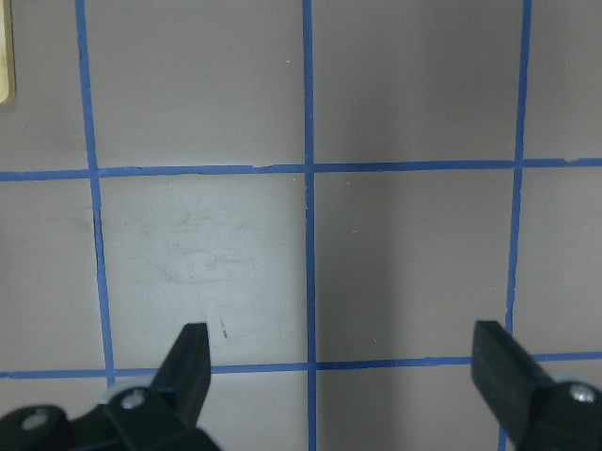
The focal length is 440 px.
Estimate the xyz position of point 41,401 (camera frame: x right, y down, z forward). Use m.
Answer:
(-0.319, 0.213, 0.524)

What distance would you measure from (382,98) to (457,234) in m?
0.179

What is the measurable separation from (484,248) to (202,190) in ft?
1.091

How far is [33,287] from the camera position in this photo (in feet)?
1.648

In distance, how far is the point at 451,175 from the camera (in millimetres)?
500

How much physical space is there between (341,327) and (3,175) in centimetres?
41.7

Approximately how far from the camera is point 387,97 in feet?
1.589

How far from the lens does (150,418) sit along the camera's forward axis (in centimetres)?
9.3

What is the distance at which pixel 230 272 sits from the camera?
20.03 inches

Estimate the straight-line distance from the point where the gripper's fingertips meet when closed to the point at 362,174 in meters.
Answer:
0.354

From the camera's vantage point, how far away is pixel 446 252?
51.4 centimetres

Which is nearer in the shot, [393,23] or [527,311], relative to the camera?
[393,23]

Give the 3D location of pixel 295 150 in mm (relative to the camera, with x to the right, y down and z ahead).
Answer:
(-14, -82, 490)

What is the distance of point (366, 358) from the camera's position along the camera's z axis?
531 mm

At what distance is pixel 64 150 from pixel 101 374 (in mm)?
263

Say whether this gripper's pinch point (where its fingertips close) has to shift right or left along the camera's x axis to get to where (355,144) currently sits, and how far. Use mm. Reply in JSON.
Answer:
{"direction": "right", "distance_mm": 40}

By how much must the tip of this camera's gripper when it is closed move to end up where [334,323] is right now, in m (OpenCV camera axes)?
(0.019, 0.080, 0.364)

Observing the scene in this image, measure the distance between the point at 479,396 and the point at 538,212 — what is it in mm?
236

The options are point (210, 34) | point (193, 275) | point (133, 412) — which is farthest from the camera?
point (193, 275)

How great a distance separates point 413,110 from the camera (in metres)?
0.488

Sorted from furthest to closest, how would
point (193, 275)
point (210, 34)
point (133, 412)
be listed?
point (193, 275)
point (210, 34)
point (133, 412)

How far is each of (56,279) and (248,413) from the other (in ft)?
0.902

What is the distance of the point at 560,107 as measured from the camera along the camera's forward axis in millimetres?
493

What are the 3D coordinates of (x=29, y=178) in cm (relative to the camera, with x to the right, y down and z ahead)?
(-30.8, -5.0, 48.3)

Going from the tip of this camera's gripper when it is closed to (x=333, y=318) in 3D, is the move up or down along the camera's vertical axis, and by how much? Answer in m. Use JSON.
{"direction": "down", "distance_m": 0.074}

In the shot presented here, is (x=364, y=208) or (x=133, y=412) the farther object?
(x=364, y=208)
